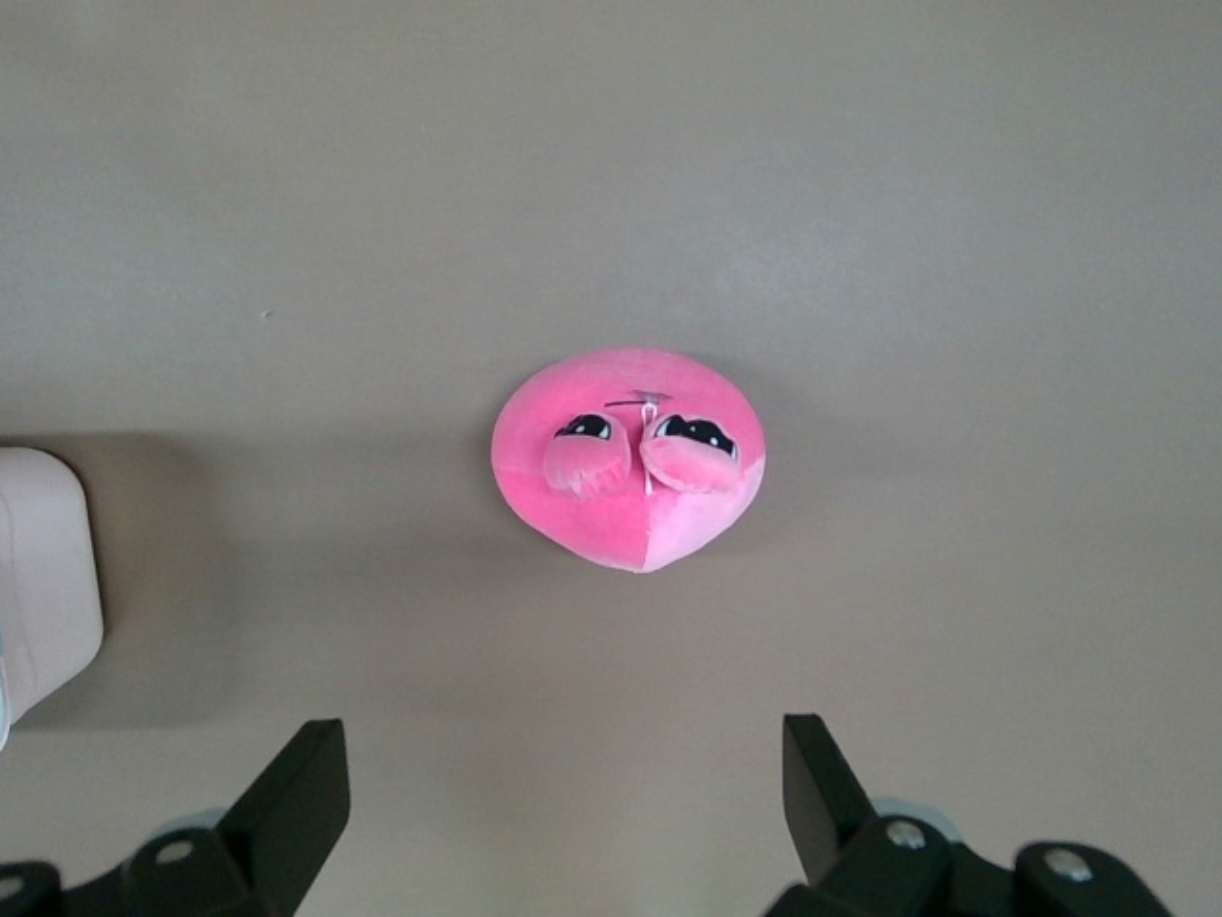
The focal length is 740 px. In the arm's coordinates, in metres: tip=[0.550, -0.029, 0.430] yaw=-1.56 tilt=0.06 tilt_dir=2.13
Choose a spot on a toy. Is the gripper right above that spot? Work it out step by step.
Toy: pixel (631, 455)
Spot straight below the gripper: (616, 492)
Gap right in the image: about 0.009 m
Gap up in the image: about 0.023 m
Image right, in the arm's axes = (cos(yaw), sin(yaw)) = (cos(-1.56), sin(-1.56)) = (0.011, -1.000)
Image up, in the arm's axes = (-sin(yaw), cos(yaw)) = (1.000, 0.011)
Move = gap right * image right + gap up * image up = 0.009 * (0.011, -1.000) + 0.023 * (1.000, 0.011) = (0.023, -0.009) m
New position = tip + move = (0.550, -0.029) + (0.023, -0.009) = (0.573, -0.038) m
Length of the move = sqrt(0.023^2 + (-0.009)^2) = 0.025 m
Lined up (within 0.02 m)? 0.025 >= 0.02, so no
